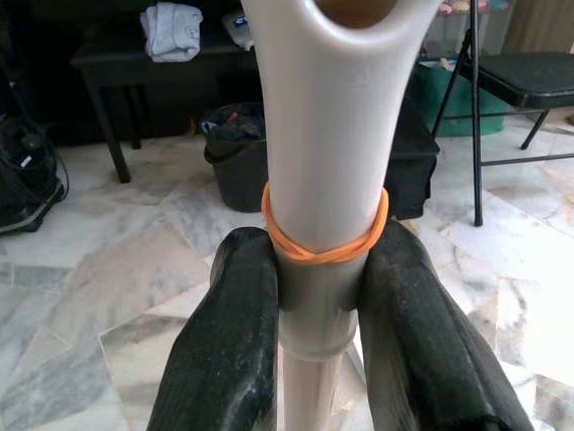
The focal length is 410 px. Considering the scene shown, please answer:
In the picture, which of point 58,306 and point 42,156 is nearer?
point 58,306

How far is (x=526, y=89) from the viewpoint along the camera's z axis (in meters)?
1.056

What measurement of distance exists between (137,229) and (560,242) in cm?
126.8

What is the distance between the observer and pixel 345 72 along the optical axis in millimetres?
57

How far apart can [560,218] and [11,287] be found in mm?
1621

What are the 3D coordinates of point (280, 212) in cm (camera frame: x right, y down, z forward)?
(-0.1, -0.1, 7.4)

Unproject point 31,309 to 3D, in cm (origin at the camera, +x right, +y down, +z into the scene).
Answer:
(-65.0, 24.0, 103.4)

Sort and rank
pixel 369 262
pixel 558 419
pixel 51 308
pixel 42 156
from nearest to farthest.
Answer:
pixel 369 262, pixel 558 419, pixel 51 308, pixel 42 156

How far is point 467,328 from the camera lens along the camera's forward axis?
6.2cm

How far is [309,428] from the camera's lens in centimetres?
14.2

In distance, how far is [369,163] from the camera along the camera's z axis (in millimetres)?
66

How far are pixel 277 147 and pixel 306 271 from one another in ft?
0.084

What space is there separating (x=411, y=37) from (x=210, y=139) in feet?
3.899

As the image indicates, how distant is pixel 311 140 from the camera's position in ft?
0.203

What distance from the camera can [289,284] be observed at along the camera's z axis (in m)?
0.084

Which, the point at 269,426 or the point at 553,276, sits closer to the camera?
the point at 269,426

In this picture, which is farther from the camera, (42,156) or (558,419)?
(42,156)

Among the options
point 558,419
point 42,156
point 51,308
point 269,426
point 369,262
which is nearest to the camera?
point 269,426

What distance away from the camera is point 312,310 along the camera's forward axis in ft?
0.293

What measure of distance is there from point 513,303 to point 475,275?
115 mm

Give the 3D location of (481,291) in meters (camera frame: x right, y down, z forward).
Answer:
(0.501, 0.196, 1.047)

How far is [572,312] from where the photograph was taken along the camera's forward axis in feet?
3.250

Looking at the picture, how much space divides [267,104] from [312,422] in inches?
4.59
